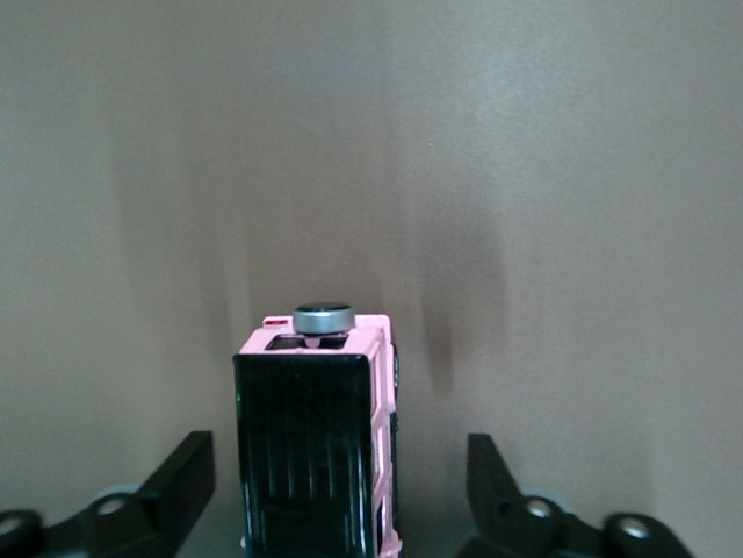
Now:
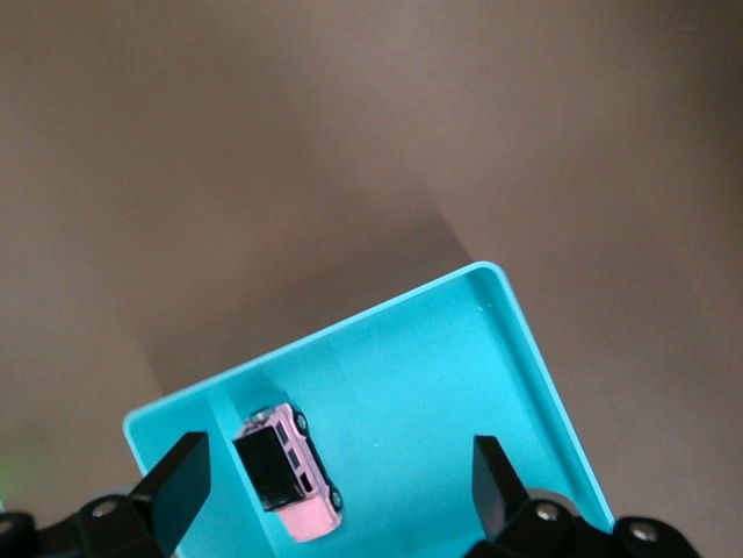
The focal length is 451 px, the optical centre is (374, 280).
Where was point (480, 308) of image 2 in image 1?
out of view
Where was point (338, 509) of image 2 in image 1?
out of view
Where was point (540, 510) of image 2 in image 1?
on the gripper
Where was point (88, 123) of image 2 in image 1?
out of view
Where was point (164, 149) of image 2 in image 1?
[104, 106]
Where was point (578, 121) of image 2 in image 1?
out of view
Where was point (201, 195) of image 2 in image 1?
[150, 243]
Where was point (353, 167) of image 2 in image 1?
[505, 337]
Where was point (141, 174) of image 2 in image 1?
[33, 137]
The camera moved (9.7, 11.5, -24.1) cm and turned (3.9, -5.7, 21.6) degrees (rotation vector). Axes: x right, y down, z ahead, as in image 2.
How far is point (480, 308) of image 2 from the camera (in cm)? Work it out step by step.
In image 1: out of view, so can't triangulate
Depth ≈ 40.1 cm
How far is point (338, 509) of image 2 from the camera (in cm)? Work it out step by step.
In image 1: out of view, so can't triangulate
Depth ≈ 42.0 cm
